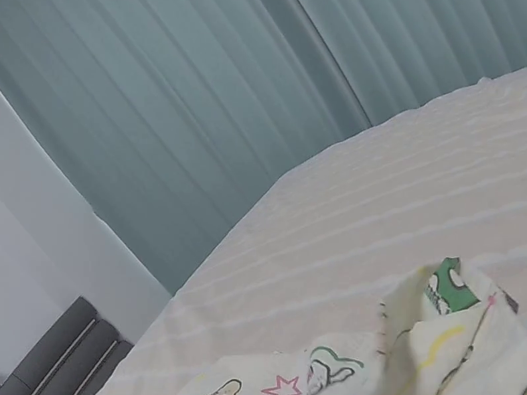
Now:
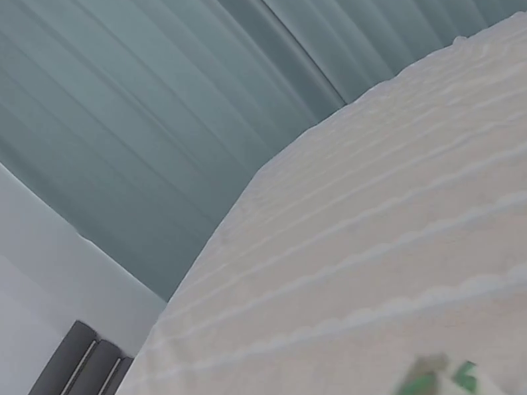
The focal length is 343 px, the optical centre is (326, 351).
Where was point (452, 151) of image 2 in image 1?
[470, 170]
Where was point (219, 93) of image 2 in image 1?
[254, 99]
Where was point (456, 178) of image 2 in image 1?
[472, 190]
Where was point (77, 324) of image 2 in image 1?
[80, 300]
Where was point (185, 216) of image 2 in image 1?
[202, 212]
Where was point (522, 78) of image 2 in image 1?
out of view
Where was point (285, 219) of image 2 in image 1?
[315, 215]
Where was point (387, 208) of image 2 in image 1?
[412, 209]
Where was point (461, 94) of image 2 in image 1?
[482, 128]
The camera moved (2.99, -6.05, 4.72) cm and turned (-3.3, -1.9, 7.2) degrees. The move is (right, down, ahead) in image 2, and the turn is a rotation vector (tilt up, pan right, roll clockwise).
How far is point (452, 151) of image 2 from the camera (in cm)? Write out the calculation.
In image 1: (470, 170)
Lens distortion: too large to triangulate
Depth by eye ≈ 30.7 cm
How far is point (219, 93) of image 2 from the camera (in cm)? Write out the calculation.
In image 1: (254, 99)
Lens distortion: too large to triangulate
Depth by eye ≈ 115.7 cm
